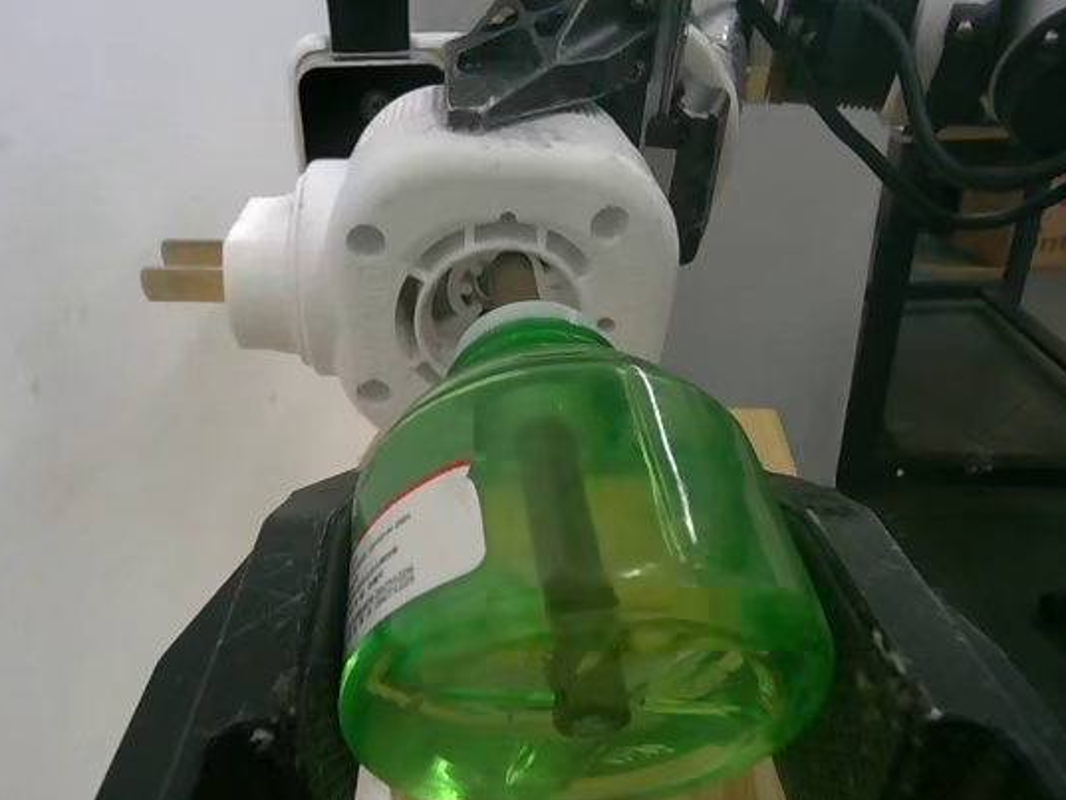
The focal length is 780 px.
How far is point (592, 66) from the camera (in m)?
0.13
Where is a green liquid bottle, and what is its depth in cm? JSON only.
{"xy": [586, 628], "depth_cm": 5.9}
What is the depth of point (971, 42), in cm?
22.7
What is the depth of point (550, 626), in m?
0.06
